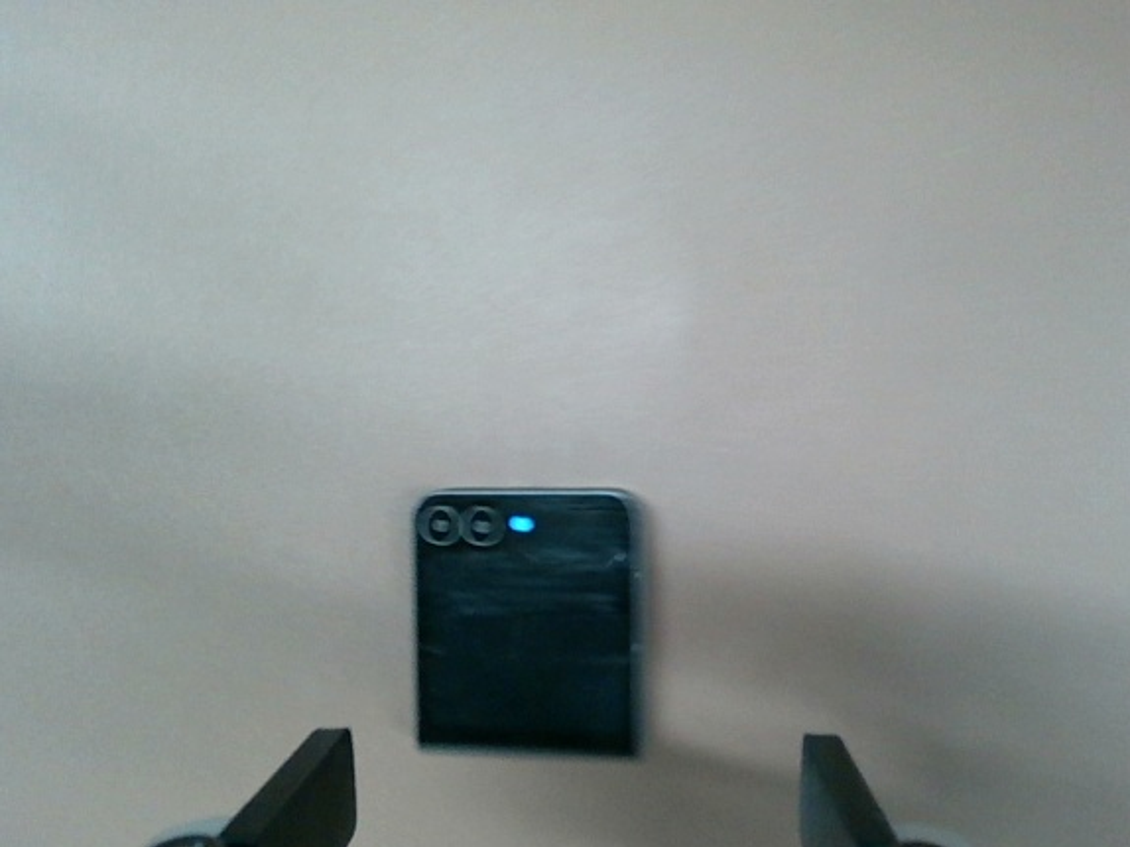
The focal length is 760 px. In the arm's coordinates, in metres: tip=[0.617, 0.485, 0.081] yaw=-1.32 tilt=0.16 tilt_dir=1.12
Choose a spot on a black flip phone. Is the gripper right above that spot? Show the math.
Black flip phone: at (526, 572)
Spot straight below the gripper: (629, 663)
Gap right in the picture ≈ -0.032 m
Gap up in the picture ≈ 0.029 m
Picture right, in the arm's axes = (cos(yaw), sin(yaw)) = (cos(-1.32), sin(-1.32)) = (0.248, -0.969)
Picture up, in the arm's axes = (-sin(yaw), cos(yaw)) = (0.969, 0.248)
Move = gap right * picture right + gap up * picture up = -0.032 * (0.248, -0.969) + 0.029 * (0.969, 0.248) = (0.020, 0.038) m
Target = tip + move = (0.617, 0.485) + (0.020, 0.038) = (0.637, 0.523) m
Distance to move = sqrt(0.020^2 + 0.038^2) = 0.043 m
Lined up (within 0.02 m)? 0.043 >= 0.02, so no
